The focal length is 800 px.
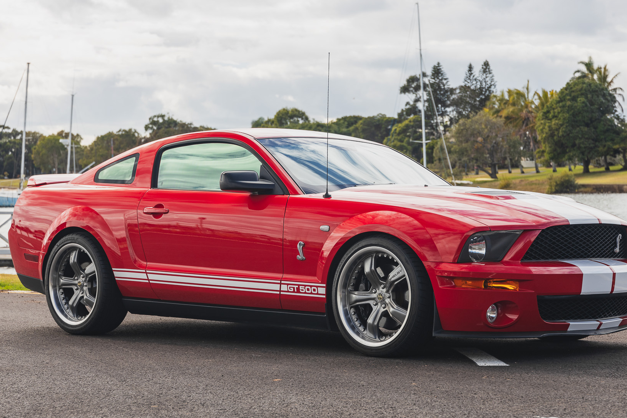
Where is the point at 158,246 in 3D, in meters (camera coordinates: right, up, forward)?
(-1.13, -0.27, 5.85)

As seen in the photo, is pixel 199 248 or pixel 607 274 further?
pixel 199 248

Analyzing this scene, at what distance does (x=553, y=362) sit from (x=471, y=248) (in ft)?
2.99

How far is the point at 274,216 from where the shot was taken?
5260 mm

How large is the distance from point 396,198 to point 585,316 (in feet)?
4.42

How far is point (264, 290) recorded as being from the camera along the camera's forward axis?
5.29 m

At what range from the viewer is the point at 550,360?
4.84 meters

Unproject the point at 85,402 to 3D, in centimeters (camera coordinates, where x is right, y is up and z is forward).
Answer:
(-114, -97, 403)

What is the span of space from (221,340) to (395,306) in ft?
5.77

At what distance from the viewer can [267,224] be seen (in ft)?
17.3

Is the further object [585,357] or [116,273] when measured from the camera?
[116,273]

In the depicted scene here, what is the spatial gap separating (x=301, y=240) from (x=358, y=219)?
43 centimetres

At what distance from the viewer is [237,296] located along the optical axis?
544 centimetres

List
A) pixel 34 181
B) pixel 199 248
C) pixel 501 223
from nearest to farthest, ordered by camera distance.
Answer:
pixel 501 223 < pixel 199 248 < pixel 34 181

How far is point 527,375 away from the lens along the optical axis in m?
4.40

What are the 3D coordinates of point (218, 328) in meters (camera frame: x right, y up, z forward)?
(-0.81, -1.01, 6.76)

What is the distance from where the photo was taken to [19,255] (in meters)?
6.93

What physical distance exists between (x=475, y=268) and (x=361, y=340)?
35.0 inches

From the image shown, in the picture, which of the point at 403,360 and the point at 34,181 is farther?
the point at 34,181

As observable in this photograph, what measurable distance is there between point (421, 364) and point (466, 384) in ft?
1.88

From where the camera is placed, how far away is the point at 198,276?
221 inches

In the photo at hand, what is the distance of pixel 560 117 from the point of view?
79.0m

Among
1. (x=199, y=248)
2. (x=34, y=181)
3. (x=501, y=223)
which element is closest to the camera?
(x=501, y=223)
